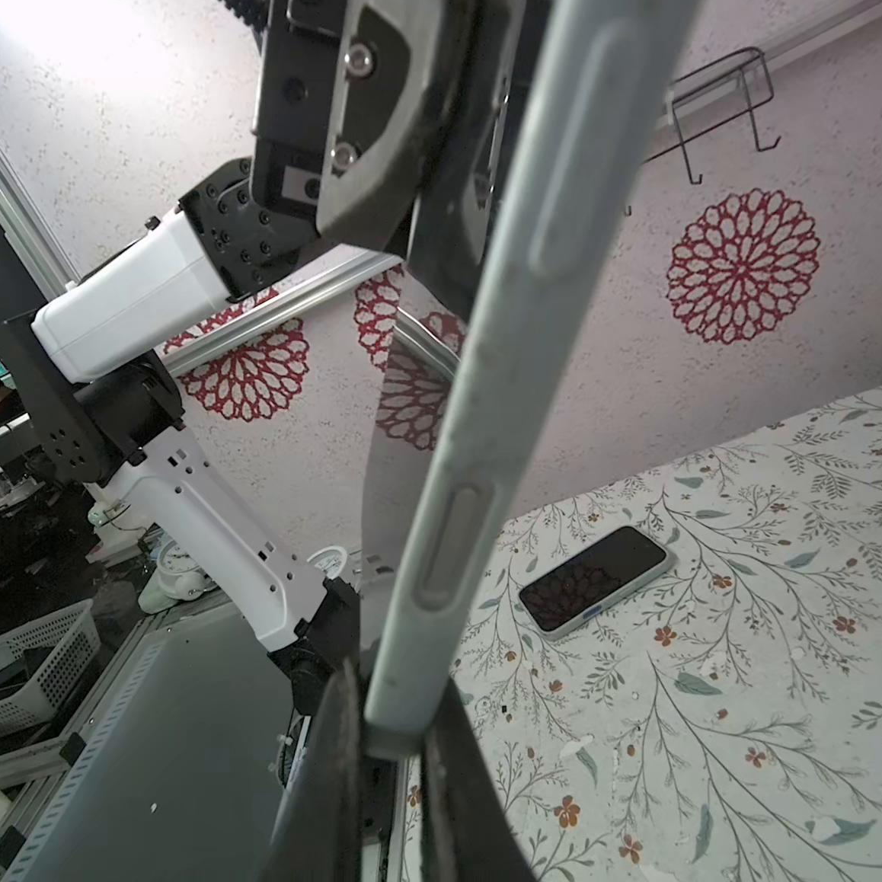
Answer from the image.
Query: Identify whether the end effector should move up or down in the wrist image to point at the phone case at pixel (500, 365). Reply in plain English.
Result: Up in the wrist-cam view.
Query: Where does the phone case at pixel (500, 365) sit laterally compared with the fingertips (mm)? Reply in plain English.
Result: 10 millimeters to the right.
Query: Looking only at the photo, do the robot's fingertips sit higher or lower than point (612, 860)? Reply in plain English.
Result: In the photo, the robot's fingertips appear higher than point (612, 860).
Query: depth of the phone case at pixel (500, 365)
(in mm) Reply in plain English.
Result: It's roughly 51 millimeters from the lens.
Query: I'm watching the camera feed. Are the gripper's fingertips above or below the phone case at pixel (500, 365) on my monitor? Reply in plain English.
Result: The gripper's fingertips appear below the phone case at pixel (500, 365) in the picture.
